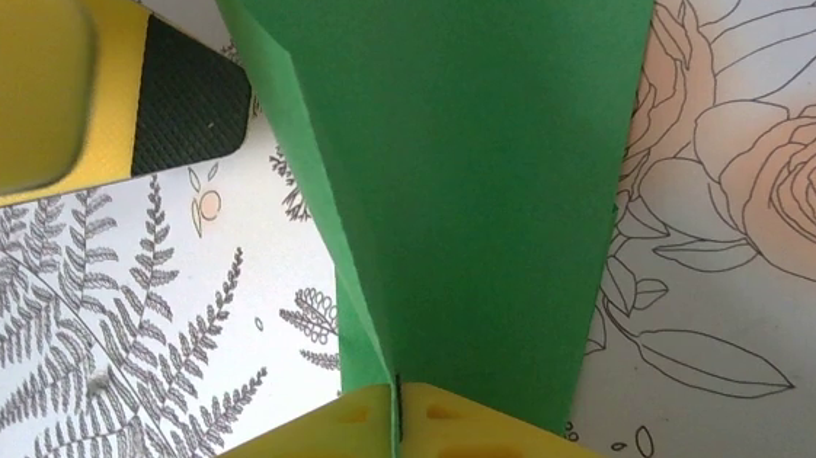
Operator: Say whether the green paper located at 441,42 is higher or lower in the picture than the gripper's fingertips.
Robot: Higher.
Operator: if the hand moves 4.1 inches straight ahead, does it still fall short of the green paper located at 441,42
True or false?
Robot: False.
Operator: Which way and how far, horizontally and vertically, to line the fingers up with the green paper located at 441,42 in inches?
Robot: Right 0.4 inches, up 2.0 inches.
